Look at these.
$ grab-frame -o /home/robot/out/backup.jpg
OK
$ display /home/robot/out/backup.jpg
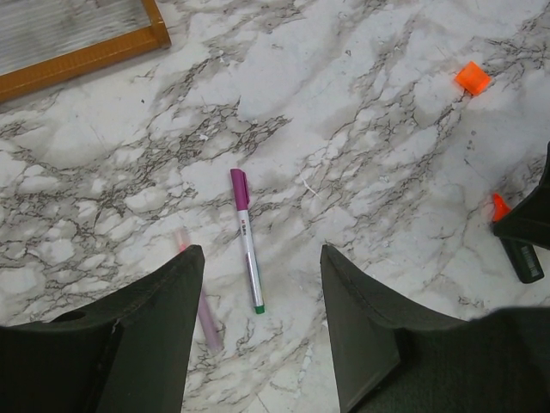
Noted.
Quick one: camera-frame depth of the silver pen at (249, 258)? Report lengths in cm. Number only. 32.7
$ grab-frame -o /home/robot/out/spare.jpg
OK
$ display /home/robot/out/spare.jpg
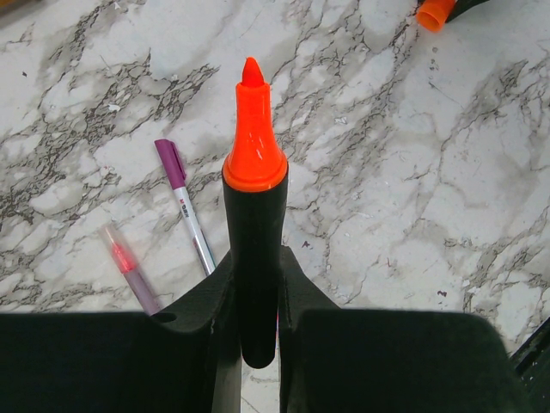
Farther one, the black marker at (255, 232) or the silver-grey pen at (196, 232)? silver-grey pen
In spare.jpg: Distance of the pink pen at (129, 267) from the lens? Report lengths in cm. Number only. 25.8
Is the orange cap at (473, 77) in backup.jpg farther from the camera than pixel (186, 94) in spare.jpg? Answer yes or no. Yes
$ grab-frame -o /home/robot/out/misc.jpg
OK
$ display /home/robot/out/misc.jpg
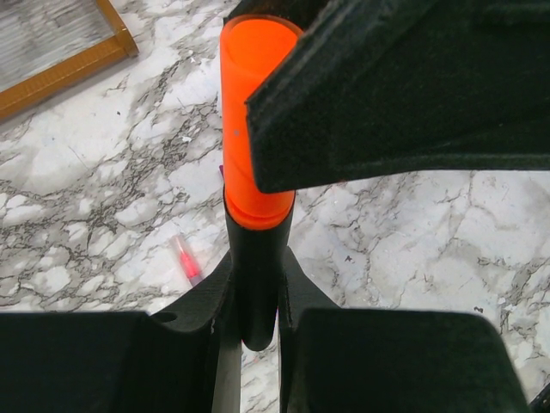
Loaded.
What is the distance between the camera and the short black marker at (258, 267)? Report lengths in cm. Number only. 9.3
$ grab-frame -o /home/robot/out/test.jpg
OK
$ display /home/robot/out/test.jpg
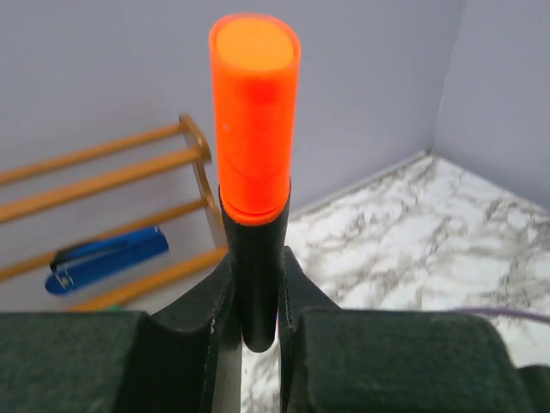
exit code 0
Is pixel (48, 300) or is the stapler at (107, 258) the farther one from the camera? pixel (48, 300)
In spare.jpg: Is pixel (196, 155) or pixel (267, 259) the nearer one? pixel (267, 259)
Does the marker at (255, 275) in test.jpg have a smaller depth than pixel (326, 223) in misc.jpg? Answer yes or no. Yes
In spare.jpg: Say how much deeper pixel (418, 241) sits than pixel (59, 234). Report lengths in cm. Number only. 4.6
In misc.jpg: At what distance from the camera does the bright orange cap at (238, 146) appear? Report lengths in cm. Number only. 6.3
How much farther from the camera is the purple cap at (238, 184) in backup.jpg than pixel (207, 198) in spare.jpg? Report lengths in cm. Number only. 4.8
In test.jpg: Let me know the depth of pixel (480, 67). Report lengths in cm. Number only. 73.5
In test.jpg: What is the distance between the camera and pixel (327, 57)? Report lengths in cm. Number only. 59.6
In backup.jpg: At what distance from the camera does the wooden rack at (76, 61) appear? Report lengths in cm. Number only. 31.3
